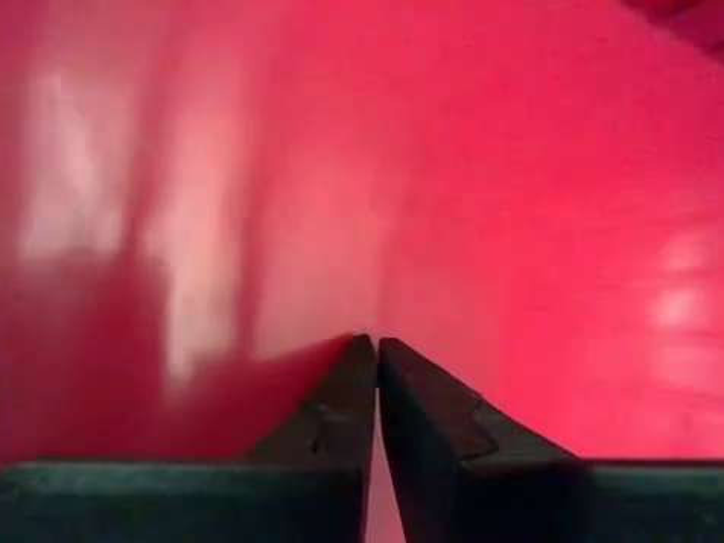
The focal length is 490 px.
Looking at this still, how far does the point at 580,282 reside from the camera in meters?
0.134

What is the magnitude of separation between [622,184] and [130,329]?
131 millimetres

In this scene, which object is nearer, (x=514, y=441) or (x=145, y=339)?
(x=514, y=441)

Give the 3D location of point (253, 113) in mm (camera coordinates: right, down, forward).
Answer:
(-22, -32, 100)

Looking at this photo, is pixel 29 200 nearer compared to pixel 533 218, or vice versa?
pixel 29 200

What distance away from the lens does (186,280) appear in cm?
9.4

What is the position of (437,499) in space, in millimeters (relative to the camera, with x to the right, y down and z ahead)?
(10, 31, 66)

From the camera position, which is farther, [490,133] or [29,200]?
[490,133]

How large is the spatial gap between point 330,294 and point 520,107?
6.9 cm

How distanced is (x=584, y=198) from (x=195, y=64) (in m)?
0.103

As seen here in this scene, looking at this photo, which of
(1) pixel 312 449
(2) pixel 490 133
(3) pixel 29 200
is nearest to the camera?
(1) pixel 312 449

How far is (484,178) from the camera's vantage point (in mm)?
122

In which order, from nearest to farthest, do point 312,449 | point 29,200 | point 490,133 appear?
point 312,449, point 29,200, point 490,133

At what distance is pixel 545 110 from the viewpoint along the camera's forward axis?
0.426ft

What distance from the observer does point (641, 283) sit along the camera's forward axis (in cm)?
14.3

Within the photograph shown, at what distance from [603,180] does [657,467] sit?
0.118 m

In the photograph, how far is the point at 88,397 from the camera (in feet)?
0.287

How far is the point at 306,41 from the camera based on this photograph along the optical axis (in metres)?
0.105

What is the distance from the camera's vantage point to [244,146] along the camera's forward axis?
99 mm

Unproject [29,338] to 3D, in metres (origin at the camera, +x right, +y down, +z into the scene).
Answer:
(-0.060, 0.012, 0.084)

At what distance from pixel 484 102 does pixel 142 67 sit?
0.256ft

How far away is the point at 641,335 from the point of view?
0.143 m

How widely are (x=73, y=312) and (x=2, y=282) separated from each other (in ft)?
0.042
